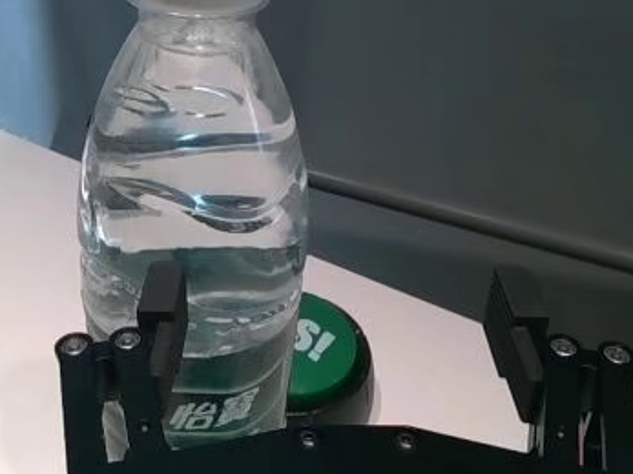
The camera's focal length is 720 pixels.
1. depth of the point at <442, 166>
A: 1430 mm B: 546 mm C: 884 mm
C
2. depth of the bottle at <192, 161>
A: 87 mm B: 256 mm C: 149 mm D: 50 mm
C
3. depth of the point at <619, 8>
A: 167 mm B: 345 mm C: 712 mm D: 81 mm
C
